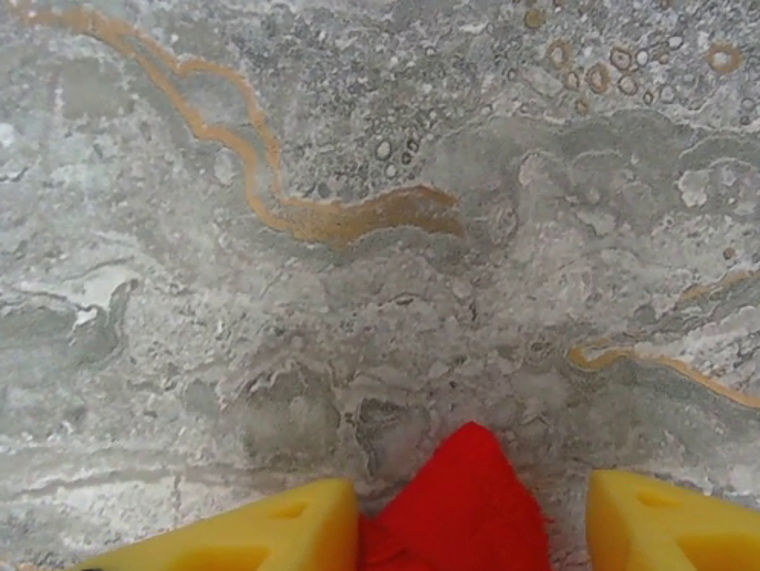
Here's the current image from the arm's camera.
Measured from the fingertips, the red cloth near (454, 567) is 1.0 centimetres away.
